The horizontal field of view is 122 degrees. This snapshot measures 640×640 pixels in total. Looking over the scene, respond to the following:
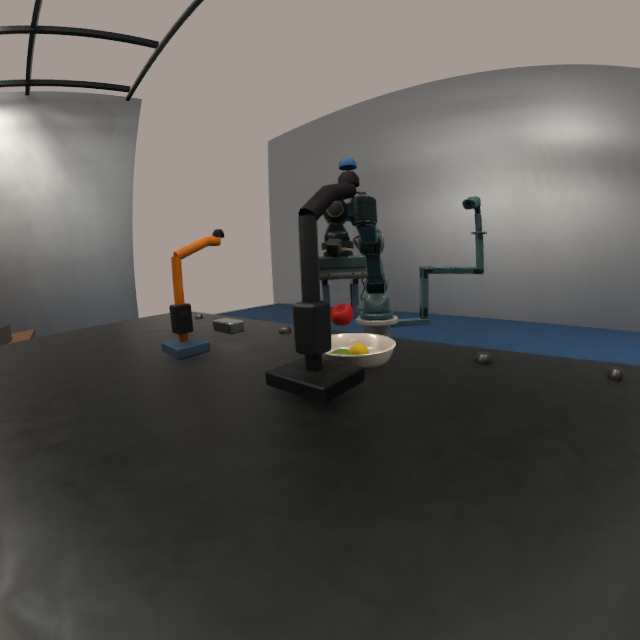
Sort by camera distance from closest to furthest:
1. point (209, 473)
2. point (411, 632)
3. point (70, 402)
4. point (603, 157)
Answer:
1. point (411, 632)
2. point (209, 473)
3. point (70, 402)
4. point (603, 157)

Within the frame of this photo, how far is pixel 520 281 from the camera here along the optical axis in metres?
5.195

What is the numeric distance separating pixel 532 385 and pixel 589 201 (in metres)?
6.441

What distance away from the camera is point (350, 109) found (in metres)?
6.921

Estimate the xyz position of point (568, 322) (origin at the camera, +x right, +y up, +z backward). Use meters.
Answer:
(5.030, -0.051, -4.607)

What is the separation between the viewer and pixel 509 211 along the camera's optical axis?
16.616ft

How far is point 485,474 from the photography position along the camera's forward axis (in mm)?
266

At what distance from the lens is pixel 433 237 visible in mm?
6302

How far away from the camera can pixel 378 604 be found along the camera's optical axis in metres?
0.140

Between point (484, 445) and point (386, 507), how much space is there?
16.6cm

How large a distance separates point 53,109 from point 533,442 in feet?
27.336

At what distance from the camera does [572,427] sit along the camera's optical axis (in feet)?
1.002

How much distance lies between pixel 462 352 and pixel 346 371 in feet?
1.247

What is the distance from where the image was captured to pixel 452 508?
228 mm

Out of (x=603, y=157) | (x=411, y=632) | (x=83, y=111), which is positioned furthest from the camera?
(x=83, y=111)

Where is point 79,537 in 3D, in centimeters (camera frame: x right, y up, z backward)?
(-22.9, -20.7, -16.4)

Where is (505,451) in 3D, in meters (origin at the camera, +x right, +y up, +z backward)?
(0.230, -0.163, -0.298)

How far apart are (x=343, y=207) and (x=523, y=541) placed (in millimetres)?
610

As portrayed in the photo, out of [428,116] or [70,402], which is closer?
[70,402]

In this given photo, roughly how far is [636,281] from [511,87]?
483.7 centimetres

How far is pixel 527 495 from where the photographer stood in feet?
0.709

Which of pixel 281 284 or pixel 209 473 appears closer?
pixel 209 473

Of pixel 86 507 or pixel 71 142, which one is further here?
pixel 71 142
